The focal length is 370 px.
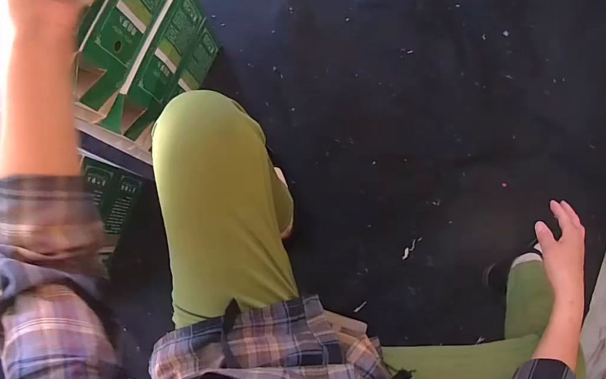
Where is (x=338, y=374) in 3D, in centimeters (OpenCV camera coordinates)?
(4.2, 17.6, 31.7)

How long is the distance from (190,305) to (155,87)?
1.367ft

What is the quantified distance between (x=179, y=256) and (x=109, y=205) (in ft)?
1.189

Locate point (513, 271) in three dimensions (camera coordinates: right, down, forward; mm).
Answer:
(454, 181, 664)

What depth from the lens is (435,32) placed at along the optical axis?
817mm

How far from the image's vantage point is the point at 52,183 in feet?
0.719

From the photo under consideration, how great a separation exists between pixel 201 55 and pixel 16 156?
2.089ft

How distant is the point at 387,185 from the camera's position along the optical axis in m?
0.789

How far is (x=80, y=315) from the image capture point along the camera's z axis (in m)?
0.207

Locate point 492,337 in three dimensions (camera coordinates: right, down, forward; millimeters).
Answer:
(465, 352, 727)

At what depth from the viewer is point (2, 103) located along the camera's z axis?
19.0cm

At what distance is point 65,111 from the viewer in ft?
0.726

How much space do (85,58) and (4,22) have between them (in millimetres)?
324

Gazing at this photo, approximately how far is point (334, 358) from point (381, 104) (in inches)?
23.09

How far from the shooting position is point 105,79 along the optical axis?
0.517 metres

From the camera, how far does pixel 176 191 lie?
0.394m

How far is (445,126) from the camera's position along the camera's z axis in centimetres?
79.2
